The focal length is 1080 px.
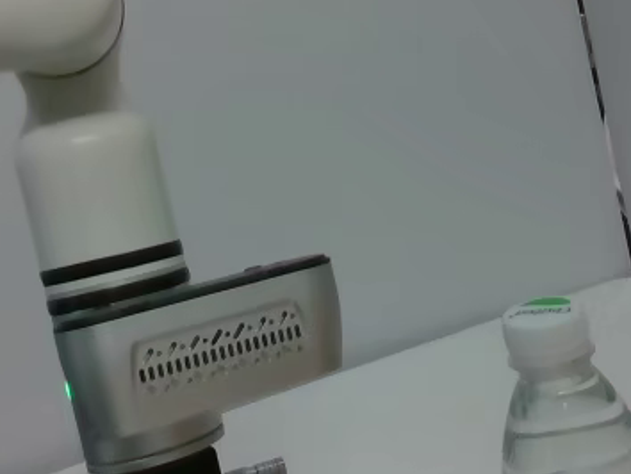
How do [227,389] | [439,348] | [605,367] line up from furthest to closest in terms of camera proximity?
[439,348] > [605,367] > [227,389]

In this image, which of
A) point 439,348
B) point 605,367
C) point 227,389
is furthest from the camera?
point 439,348

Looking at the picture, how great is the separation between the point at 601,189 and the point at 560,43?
131mm

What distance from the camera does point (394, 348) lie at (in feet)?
2.961

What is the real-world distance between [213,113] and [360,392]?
0.799 feet

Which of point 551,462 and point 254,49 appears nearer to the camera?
point 551,462

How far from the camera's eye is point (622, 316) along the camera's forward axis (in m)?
0.844

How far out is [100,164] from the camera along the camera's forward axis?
41.9 cm

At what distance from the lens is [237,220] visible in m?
0.845

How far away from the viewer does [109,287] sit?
414 mm

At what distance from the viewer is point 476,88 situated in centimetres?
85.9

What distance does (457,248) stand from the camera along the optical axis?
2.925 feet

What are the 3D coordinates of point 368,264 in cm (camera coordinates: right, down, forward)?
(4.3, 2.3, 87.8)

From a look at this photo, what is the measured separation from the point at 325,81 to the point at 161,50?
12.7 cm

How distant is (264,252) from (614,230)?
0.302 meters

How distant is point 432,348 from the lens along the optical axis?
88.7cm

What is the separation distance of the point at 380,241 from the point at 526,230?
5.01 inches

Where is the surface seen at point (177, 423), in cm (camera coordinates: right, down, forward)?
(-5.2, 7.1, 41.7)

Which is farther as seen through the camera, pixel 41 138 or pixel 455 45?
pixel 455 45

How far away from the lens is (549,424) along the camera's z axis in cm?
41.5

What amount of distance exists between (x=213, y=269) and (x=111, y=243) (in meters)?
0.434

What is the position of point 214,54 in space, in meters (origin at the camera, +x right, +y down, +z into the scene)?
(-0.076, -0.137, 0.809)

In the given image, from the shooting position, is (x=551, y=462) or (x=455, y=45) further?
(x=455, y=45)
